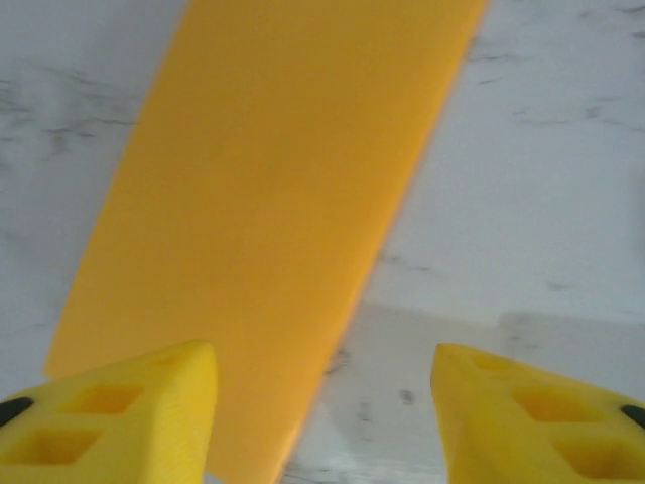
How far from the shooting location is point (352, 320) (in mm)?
131

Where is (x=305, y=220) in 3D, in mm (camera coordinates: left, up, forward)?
(5, 7, 130)

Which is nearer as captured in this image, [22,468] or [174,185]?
[22,468]

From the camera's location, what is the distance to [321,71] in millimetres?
129

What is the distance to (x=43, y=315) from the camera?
6.43 inches

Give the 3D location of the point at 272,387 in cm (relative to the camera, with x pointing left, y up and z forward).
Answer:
(1.7, -5.0, 13.5)

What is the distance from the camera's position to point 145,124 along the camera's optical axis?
0.471 feet

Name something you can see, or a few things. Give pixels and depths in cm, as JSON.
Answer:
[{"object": "paper plane", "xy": [263, 202], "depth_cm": 13.3}]

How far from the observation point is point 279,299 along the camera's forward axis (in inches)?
5.23

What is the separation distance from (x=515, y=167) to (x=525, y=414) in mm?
79

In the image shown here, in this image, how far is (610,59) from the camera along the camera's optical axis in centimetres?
11.1

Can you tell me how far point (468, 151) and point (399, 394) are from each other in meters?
0.080

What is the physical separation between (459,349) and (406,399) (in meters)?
0.050

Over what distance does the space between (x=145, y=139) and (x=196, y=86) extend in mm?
27

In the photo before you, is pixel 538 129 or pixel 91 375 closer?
pixel 91 375

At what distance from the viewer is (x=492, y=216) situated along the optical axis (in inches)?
4.71

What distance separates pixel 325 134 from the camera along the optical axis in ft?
0.423

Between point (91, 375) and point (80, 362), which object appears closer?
point (91, 375)
